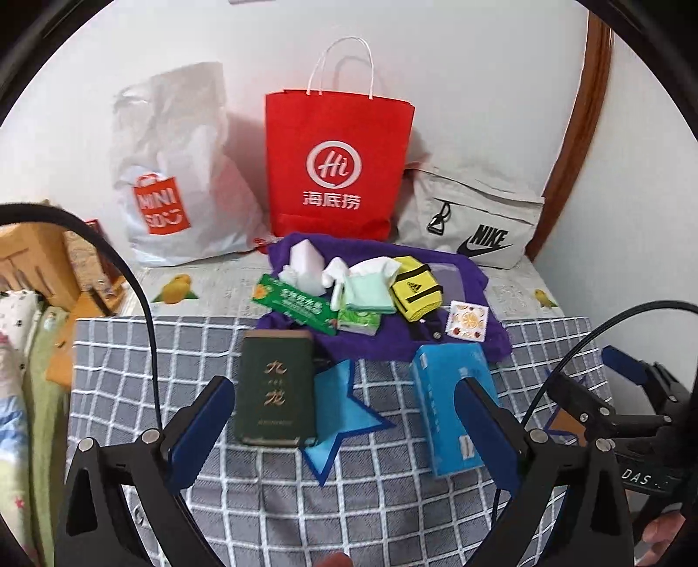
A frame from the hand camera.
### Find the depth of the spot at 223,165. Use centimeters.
It's roughly 32.8 cm from the lens.

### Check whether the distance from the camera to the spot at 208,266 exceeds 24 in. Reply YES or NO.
NO

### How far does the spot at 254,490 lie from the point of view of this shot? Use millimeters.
About 217 mm.

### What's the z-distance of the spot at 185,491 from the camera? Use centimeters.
It's roughly 20.0 cm from the lens.

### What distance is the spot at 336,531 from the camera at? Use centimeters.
Estimated at 20.4 cm.

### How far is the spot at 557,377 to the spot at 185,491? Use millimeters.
It's about 352 mm.

